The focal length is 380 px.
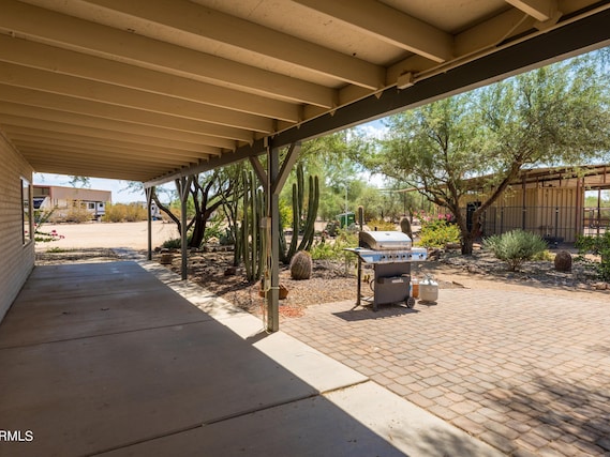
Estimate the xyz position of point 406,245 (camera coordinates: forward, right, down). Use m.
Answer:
(5.94, 1.59, 0.27)

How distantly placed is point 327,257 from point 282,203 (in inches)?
120

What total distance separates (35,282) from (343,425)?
7847mm

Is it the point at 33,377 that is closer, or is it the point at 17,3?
the point at 17,3

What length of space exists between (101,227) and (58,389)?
3030cm

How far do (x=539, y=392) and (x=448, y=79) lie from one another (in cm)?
264

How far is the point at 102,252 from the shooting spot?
540 inches

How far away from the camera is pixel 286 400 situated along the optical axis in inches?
116

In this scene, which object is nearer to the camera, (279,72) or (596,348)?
(279,72)

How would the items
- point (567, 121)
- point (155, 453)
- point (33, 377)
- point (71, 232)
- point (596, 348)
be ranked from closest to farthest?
point (155, 453) → point (33, 377) → point (596, 348) → point (567, 121) → point (71, 232)

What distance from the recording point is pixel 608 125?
8.74m

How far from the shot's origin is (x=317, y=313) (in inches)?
224

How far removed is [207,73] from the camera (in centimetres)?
308

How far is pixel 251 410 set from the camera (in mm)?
2808

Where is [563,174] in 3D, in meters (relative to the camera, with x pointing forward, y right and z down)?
(14.10, 9.52, -1.98)

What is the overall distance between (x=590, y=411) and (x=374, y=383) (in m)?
1.59

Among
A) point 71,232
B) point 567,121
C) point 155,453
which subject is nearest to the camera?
point 155,453

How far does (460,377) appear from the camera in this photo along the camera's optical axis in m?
3.46

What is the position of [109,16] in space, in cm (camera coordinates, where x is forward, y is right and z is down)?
(247, -129, -140)

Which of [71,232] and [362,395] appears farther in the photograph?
[71,232]

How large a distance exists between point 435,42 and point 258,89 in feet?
4.98

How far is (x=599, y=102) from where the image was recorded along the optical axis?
877cm

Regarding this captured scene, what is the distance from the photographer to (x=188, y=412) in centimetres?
277
